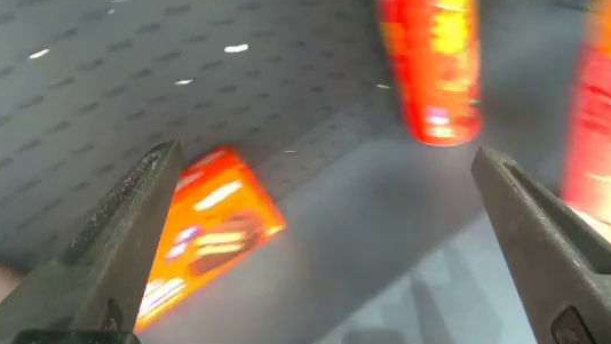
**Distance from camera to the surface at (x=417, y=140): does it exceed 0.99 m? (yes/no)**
No

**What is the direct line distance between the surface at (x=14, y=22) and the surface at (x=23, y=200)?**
0.134 m

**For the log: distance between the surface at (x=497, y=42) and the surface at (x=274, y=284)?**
0.390 m

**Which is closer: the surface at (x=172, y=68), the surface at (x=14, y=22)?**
The surface at (x=14, y=22)

